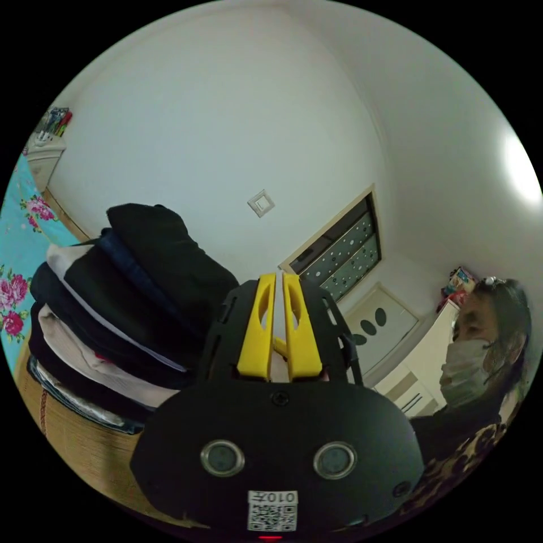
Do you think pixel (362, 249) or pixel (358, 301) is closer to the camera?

pixel (362, 249)

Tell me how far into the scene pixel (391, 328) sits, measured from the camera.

228 cm

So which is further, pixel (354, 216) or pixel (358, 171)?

pixel (354, 216)

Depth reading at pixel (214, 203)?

117 cm

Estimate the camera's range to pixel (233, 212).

128 cm

